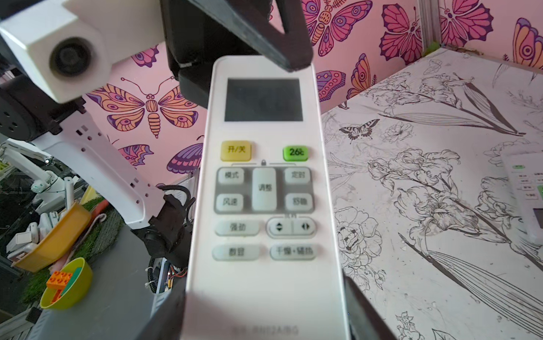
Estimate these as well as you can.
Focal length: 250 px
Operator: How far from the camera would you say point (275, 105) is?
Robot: 11.9 cm
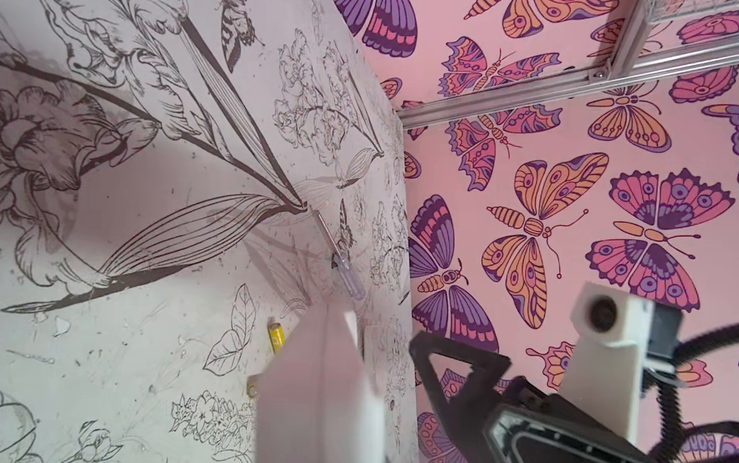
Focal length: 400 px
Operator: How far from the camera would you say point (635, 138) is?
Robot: 79.1 cm
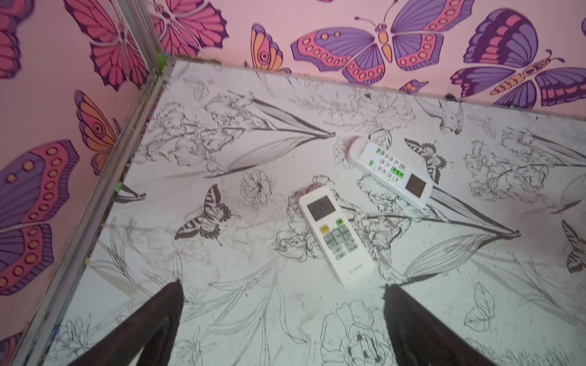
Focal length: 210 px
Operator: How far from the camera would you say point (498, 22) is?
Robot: 37.0 cm
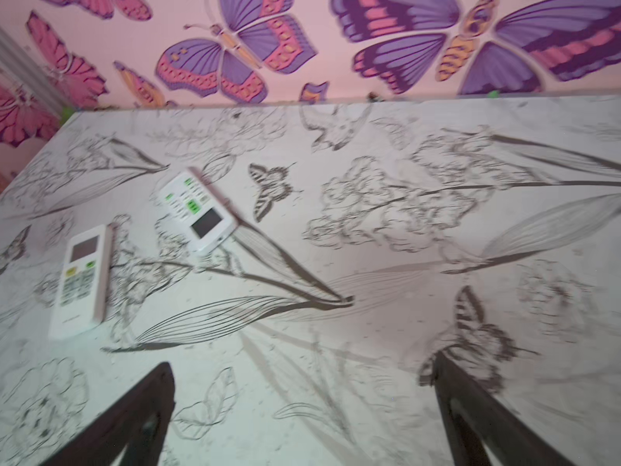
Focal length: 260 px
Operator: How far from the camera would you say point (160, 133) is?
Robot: 45.3 cm
